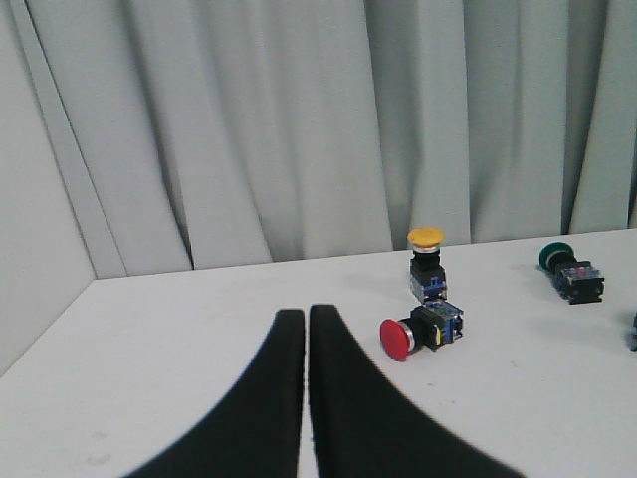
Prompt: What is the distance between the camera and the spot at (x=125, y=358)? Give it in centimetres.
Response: 52.1

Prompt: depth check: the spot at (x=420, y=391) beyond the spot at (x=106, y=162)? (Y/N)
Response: N

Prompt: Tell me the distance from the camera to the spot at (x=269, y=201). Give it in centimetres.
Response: 67.9

